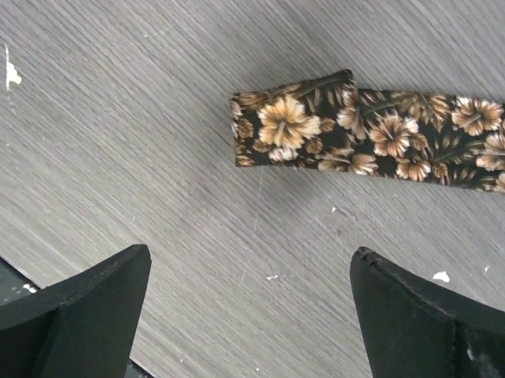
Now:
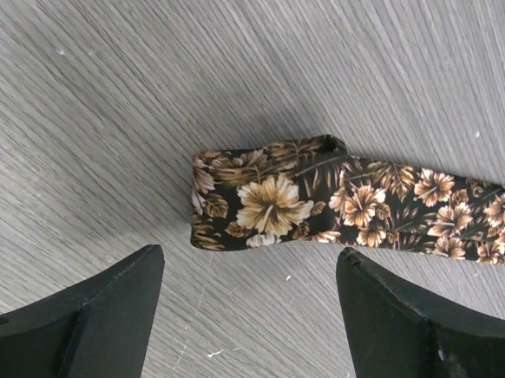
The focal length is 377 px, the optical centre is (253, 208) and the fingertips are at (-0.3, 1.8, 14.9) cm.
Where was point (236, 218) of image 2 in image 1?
[259, 136]
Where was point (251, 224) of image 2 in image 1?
[270, 140]
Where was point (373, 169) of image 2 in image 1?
[398, 99]
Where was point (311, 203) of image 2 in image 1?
[316, 118]
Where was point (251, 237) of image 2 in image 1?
[272, 151]
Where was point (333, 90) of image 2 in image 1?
[351, 34]
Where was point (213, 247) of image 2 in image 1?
[247, 163]
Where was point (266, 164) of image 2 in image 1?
[276, 89]
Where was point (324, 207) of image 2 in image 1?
[334, 125]
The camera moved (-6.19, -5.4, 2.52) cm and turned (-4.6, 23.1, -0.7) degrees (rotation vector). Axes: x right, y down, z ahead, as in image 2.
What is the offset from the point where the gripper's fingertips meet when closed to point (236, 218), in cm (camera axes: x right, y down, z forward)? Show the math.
In image 1: (259, 136)
Lens distortion: small
Without the rotation = (259, 136) rotated by (4.6, -23.1, 0.7) degrees = (99, 96)
Disparity in x = 99 - 236 = -137 px
Pixels from centre = 99 - 253 = -154 px
Depth = (focal length * move right - pixels from centre * move ahead) / disparity = (377 * (-6.19) - (-154) * 2.52) / (-137) = (-2333.63 - (-388.08)) / (-137) = -1945.55 / (-137) = 14.2 cm
Right of the camera = (x - centre x) * depth / focal length = (236 - 253) * 14.2 / 377 = -0.6 cm
Down from the camera = (y - centre y) * depth / focal length = (218 - 208) * 14.2 / 377 = 0.4 cm
Offset = (right, down, depth) - fingertips = (-0.6, 0.4, 14.2) - (-0.3, 1.8, 14.9) = (-0.3, -1.4, -0.7) cm
Would the fingertips close on that exact spot? maybe
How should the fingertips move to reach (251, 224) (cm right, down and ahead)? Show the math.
In image 1: (270, 140)
Lens distortion: small
Without the rotation = (270, 140) rotated by (4.6, -23.1, 0.7) degrees = (112, 101)
Disparity in x = 112 - 251 = -139 px
Pixels from centre = 112 - 253 = -141 px
Depth = (focal length * move right - pixels from centre * move ahead) / disparity = (377 * (-6.19) - (-141) * 2.52) / (-139) = (-2333.63 - (-355.32)) / (-139) = -1978.31 / (-139) = 14.2 cm
Right of the camera = (x - centre x) * depth / focal length = (251 - 253) * 14.2 / 377 = -0.1 cm
Down from the camera = (y - centre y) * depth / focal length = (224 - 208) * 14.2 / 377 = 0.6 cm
Offset = (right, down, depth) - fingertips = (-0.1, 0.6, 14.2) - (-0.3, 1.8, 14.9) = (0.2, -1.2, -0.7) cm
Would the fingertips close on that exact spot? maybe
